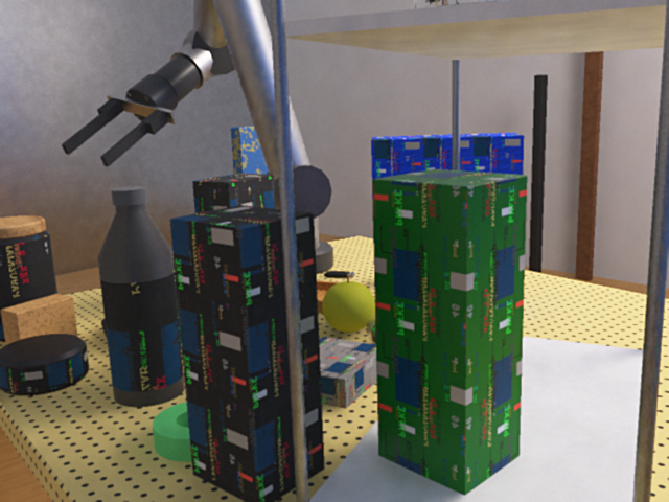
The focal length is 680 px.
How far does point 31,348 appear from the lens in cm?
66.6

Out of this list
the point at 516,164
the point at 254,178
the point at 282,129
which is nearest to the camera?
the point at 282,129

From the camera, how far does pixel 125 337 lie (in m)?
0.59

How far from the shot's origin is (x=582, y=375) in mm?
621

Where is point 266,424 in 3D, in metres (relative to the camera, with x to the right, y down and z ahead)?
(-0.045, 0.113, 0.441)

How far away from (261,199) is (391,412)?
1.610 feet

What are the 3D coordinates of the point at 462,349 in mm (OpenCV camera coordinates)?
(80, 62, 421)

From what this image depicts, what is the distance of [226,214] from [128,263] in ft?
0.54

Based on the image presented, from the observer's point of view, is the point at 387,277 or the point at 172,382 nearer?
the point at 387,277

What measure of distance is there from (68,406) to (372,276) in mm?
515

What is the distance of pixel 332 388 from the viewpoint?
59.2cm

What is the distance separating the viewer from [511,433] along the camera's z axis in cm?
47.4

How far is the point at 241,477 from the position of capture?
454mm

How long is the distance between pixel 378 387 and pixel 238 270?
5.56 inches

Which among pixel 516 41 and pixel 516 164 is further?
pixel 516 164

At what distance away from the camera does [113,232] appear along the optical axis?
58.9 cm

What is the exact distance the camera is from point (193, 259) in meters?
0.44
